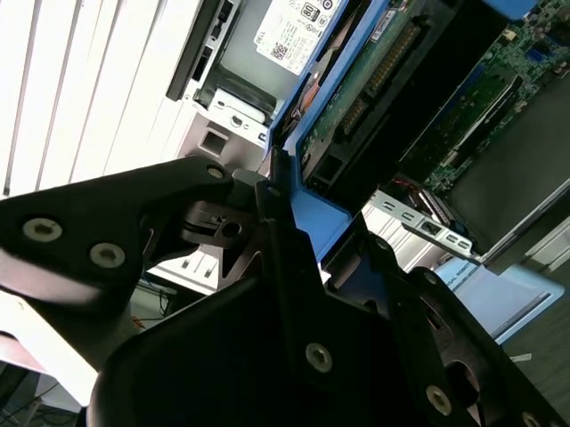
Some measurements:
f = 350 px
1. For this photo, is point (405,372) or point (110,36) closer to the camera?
Point (405,372).
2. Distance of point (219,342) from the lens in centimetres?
Point (219,342) sits about 6.6 centimeters away.
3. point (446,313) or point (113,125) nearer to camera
It's point (446,313).
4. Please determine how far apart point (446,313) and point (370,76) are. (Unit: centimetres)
~7.9 centimeters
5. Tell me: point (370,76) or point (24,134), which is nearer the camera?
I'd say point (370,76).
